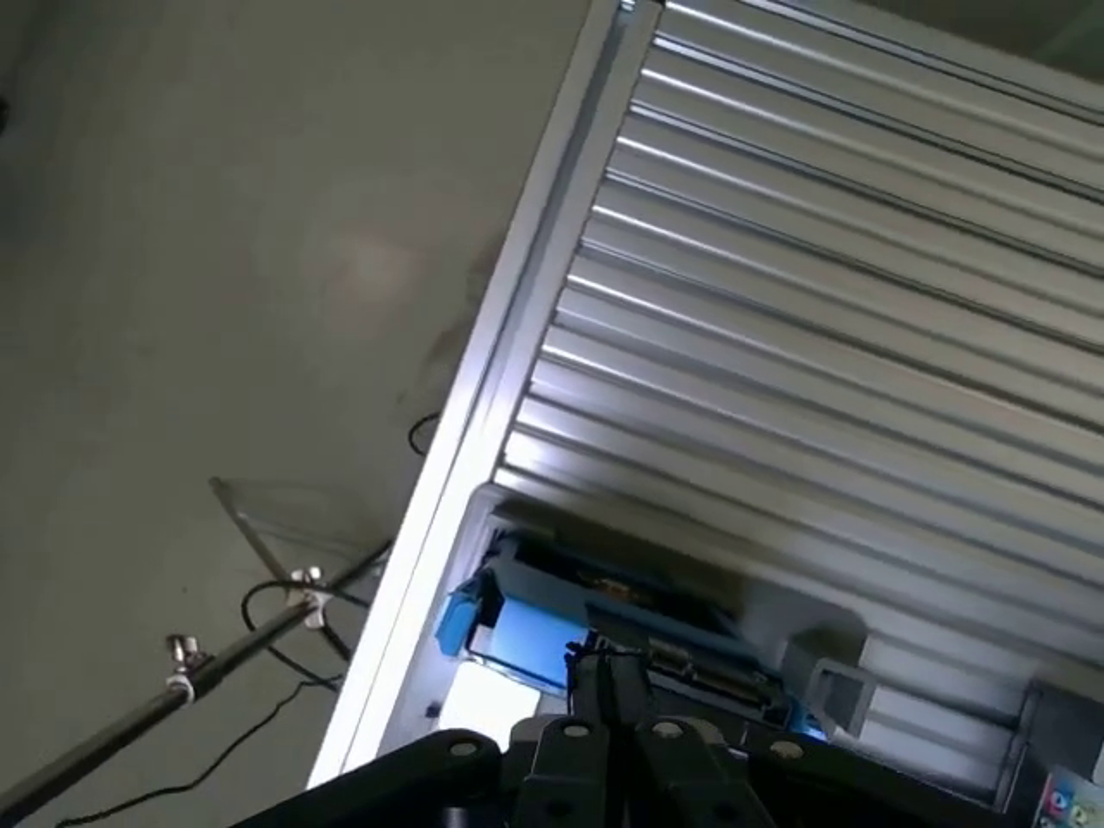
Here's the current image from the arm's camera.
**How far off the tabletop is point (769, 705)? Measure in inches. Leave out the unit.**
6.1

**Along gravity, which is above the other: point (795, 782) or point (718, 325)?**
point (795, 782)

